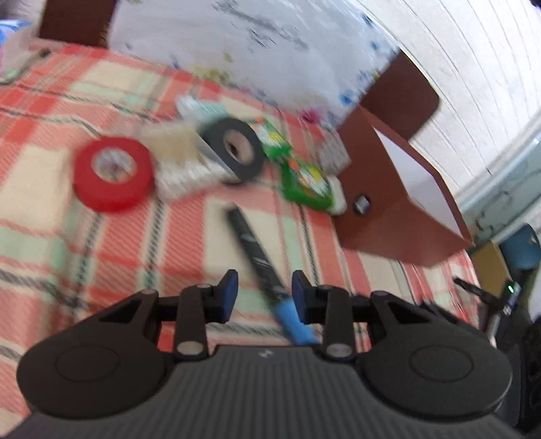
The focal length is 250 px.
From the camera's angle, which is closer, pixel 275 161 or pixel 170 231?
pixel 170 231

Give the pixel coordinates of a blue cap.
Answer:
(296, 324)

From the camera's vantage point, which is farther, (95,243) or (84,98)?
(84,98)

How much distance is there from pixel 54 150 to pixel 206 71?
299 mm

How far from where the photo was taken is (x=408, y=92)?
42.7 cm

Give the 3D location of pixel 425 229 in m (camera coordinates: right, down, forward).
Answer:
(0.201, 0.013, 0.267)

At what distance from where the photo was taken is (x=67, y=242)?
0.14 metres

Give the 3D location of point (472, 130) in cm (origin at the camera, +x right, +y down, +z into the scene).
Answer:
(63.2, -26.8, 53.2)

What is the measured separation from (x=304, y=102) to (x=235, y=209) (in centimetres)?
32.0

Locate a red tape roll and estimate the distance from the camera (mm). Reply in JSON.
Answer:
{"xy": [113, 174], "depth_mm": 176}

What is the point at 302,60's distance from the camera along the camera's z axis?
371 mm

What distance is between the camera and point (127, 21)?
0.26 metres

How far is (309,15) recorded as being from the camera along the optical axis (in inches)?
11.92

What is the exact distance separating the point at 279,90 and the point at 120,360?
0.46 metres

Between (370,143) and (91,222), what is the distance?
302 millimetres

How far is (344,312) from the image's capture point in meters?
0.08

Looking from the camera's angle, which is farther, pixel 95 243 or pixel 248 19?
pixel 248 19

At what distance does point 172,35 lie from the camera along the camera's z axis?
30.5 centimetres

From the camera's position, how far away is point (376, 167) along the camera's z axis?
265 millimetres
